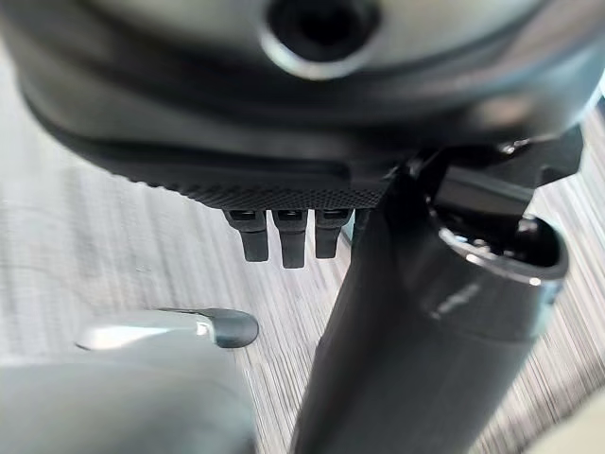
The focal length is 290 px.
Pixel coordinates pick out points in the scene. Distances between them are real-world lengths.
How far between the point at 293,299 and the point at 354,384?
477 millimetres

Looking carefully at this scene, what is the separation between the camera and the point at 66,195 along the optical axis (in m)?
0.56

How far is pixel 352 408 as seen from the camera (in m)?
0.07

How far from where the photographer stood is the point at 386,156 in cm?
6.2

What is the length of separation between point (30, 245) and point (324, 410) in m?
0.69

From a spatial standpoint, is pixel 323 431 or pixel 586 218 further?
pixel 586 218

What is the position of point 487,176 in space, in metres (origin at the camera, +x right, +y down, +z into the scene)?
(0.034, -0.012, 0.057)

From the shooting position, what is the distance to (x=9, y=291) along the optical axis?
50.3 cm

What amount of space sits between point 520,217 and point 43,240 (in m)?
0.72

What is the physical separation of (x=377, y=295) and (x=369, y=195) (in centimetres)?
3.2

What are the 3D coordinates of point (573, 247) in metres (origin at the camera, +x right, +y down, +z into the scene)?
(0.580, 0.022, 0.646)

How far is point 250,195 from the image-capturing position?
0.286 ft

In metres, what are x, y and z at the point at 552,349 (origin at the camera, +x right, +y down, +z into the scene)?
(0.484, 0.229, 0.586)

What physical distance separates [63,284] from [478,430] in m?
0.66

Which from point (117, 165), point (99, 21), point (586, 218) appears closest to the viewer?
point (99, 21)

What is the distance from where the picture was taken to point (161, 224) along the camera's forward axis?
0.56 m

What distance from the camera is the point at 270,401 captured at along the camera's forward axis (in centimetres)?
50.1

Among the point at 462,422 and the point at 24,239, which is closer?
the point at 462,422

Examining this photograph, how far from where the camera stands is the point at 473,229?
63 mm

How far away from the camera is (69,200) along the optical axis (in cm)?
55.3

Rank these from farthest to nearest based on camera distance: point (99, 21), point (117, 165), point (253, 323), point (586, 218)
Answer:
point (586, 218) → point (253, 323) → point (117, 165) → point (99, 21)

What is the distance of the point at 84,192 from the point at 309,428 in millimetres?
667

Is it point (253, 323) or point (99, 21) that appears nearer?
point (99, 21)
